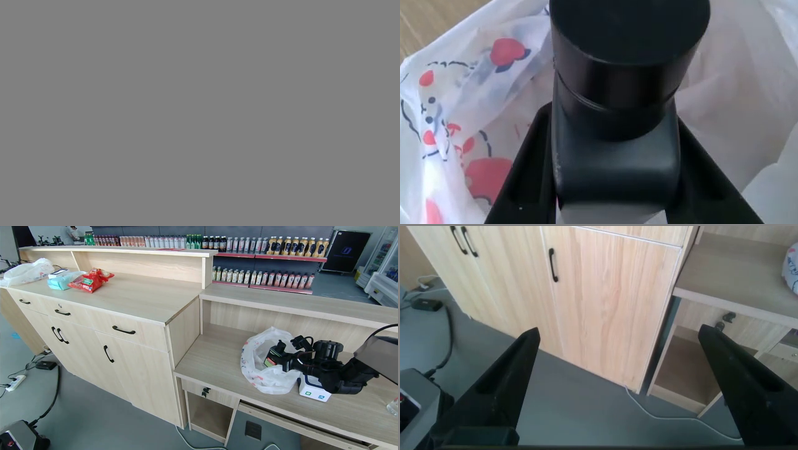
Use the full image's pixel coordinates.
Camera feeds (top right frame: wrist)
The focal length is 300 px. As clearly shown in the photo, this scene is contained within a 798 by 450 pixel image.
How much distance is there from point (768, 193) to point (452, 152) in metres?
0.19

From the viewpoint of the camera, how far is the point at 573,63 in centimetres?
5.8

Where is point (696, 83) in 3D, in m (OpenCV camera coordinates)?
(0.072, -0.021, 0.230)

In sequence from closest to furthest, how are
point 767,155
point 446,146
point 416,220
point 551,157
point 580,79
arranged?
point 580,79 → point 551,157 → point 416,220 → point 446,146 → point 767,155

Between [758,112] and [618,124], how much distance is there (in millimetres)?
180

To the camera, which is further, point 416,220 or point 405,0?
point 405,0

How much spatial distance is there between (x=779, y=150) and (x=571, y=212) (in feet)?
0.55

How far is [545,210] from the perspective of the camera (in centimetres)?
7.7

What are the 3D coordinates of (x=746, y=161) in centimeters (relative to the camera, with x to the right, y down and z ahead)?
(9.9, 3.4, 20.8)

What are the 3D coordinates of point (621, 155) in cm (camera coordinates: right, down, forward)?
(0.6, 1.1, 7.9)

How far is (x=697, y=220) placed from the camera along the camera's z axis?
75mm

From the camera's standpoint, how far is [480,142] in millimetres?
219

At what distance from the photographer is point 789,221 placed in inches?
6.38

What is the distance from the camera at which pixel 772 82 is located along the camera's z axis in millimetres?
216

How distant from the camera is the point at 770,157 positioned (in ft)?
0.67

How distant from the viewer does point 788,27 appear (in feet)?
0.65

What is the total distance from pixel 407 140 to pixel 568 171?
0.402ft

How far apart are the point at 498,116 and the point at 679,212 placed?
17.4 cm

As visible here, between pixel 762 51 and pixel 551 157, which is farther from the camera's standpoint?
pixel 762 51

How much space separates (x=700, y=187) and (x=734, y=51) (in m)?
0.16

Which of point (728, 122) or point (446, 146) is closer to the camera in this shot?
point (446, 146)

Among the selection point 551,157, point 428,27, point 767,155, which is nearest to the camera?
point 551,157

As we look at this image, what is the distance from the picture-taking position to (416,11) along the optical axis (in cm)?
30.2
